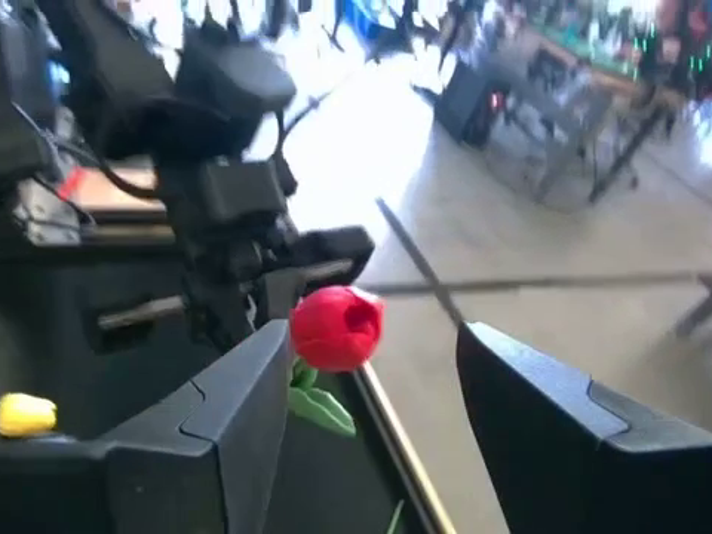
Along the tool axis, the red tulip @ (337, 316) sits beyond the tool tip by 0.112 metres.
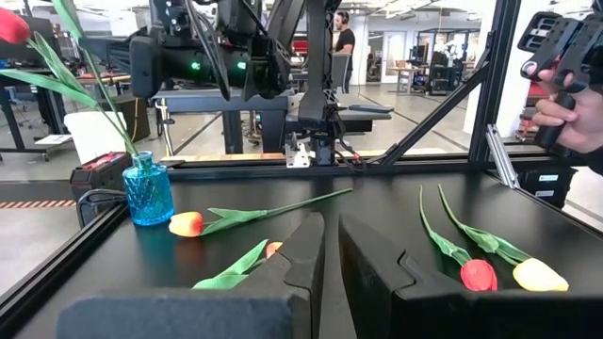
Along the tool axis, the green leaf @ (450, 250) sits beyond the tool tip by 0.215 metres.
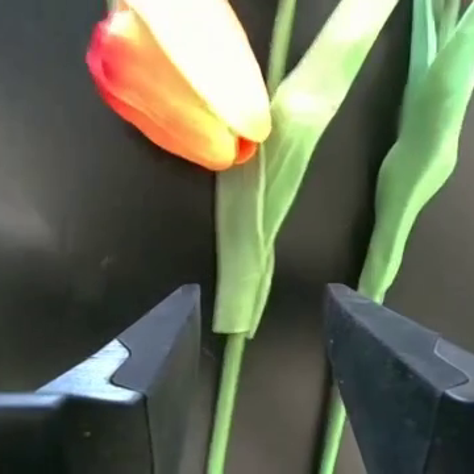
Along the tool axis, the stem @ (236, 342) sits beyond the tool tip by 0.013 metres.
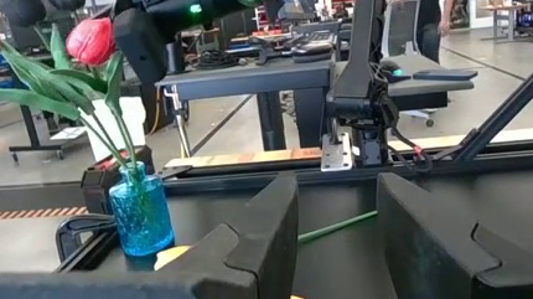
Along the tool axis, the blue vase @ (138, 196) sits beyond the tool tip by 0.311 metres.
